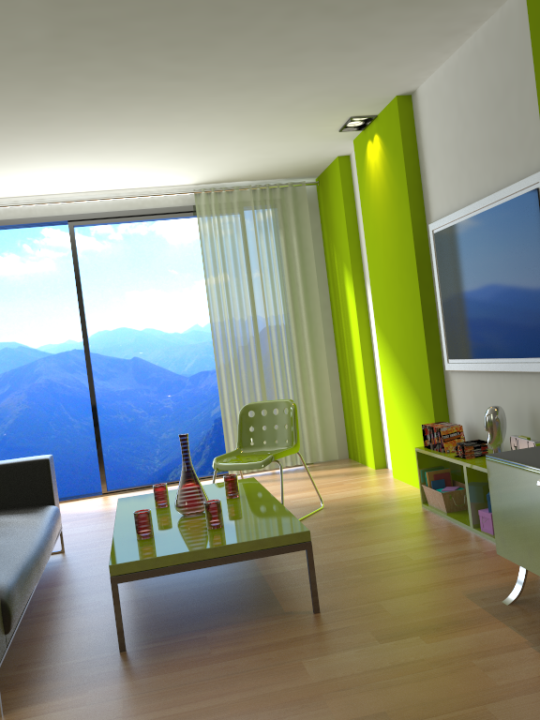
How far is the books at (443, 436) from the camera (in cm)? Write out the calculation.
Edge pixels: (423, 438), (465, 438)
Physical size ≈ 25.4 cm
Size in the image = 465 − 423 = 42 px
Focal length ≈ 830 px
Distance = focal length × physical size ÷ size in the image = 830 × 25.4 ÷ 42 = 502.0 cm
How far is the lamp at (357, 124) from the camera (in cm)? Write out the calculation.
Edge pixels: (338, 131), (377, 116)
Physical size ≈ 29.2 cm
Size in the image = √((377 − 338)² + (131 − 116)²) = 42 px
Distance = focal length × physical size ÷ size in the image = 830 × 29.2 ÷ 42 = 577.0 cm
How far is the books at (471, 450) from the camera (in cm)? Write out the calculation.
Edge pixels: (455, 451), (487, 447)
Physical size ≈ 18.3 cm
Size in the image = √((487 − 455)² + (451 − 447)²) = 32 px
Distance = focal length × physical size ÷ size in the image = 830 × 18.3 ÷ 32 = 474.7 cm
